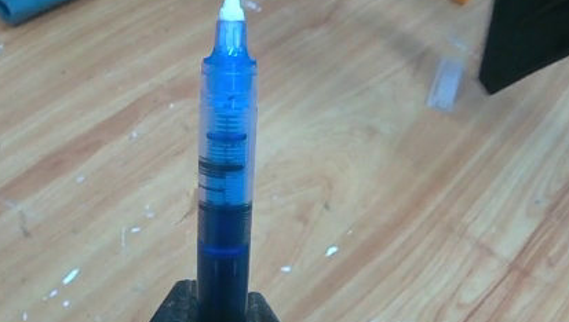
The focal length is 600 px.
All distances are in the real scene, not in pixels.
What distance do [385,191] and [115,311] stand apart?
155 millimetres

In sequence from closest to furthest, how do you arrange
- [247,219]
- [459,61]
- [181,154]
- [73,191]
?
[247,219]
[73,191]
[181,154]
[459,61]

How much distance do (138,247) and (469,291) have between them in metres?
0.163

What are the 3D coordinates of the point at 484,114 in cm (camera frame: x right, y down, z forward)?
(11.9, -2.6, 37.6)

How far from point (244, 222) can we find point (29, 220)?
0.201 meters

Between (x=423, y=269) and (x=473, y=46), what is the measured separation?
7.17 inches

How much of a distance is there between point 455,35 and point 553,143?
98 millimetres

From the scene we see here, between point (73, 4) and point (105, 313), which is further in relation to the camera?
point (73, 4)

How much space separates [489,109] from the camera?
1.249ft

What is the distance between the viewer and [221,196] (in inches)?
4.02

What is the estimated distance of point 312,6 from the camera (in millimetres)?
408

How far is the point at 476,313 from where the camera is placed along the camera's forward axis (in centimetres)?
28.9

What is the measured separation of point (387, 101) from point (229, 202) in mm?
277

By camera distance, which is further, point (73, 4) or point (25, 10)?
point (73, 4)

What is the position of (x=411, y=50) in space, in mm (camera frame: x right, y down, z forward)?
(80, -70, 400)

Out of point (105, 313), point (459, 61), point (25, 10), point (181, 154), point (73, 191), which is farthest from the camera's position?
point (459, 61)

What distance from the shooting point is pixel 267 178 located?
313 mm

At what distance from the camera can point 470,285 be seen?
0.298 meters

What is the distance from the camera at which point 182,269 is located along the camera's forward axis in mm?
271

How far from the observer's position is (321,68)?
37.3 cm

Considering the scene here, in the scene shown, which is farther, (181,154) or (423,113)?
(423,113)

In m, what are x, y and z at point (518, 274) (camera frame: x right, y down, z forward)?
(0.118, 0.058, 0.309)

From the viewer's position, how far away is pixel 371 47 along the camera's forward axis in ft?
1.294
